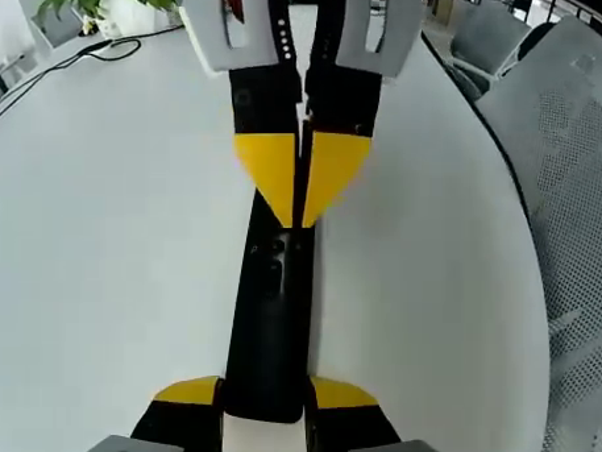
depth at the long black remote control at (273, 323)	0.128 m
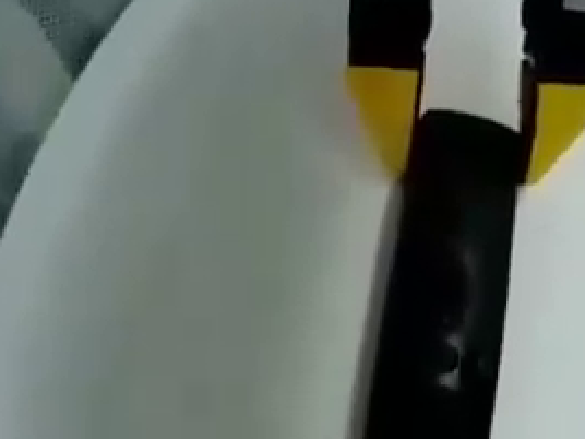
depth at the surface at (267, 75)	0.195 m
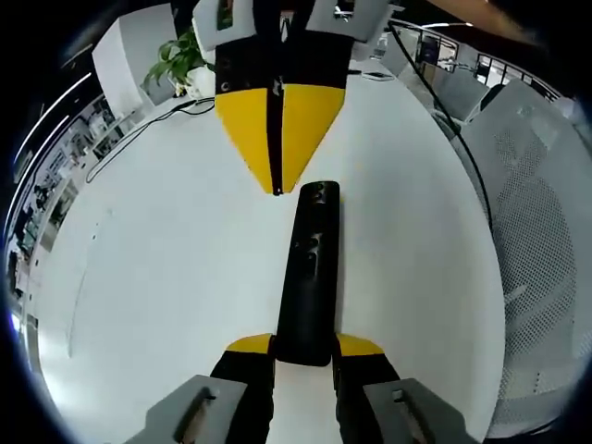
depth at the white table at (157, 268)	0.161 m
